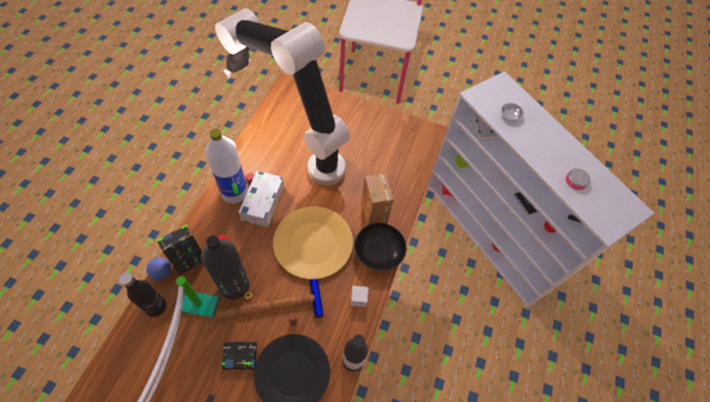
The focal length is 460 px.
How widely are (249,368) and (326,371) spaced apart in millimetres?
207

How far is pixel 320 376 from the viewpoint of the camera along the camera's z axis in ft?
4.042

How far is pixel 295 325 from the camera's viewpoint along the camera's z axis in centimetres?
130.7

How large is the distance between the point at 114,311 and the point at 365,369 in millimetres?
1235

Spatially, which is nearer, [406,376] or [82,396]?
[82,396]

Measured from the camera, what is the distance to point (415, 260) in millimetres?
2420

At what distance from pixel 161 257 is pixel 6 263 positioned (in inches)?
59.71

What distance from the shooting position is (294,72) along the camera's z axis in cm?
120.5

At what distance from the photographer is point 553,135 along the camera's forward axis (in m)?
1.921

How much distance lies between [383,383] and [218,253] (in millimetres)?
1313

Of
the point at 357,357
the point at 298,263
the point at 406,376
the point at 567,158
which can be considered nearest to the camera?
the point at 357,357

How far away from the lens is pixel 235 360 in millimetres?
1224

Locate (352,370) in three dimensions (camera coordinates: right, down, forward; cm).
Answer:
(-0.8, 45.9, 123.8)

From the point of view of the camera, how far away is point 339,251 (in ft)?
4.655

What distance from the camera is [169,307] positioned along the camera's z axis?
1.310m

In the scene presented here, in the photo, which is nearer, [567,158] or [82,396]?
[82,396]

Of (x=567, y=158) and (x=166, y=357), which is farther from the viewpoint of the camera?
(x=567, y=158)

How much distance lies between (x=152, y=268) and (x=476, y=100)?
1449 mm

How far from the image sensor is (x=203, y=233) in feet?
4.700

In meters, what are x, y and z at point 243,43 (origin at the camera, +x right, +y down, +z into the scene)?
(-0.336, -0.472, 1.373)

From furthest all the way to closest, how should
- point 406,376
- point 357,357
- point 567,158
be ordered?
point 406,376
point 567,158
point 357,357

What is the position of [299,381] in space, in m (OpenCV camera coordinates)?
(-0.150, 0.485, 1.228)

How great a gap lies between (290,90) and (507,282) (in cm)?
148.6
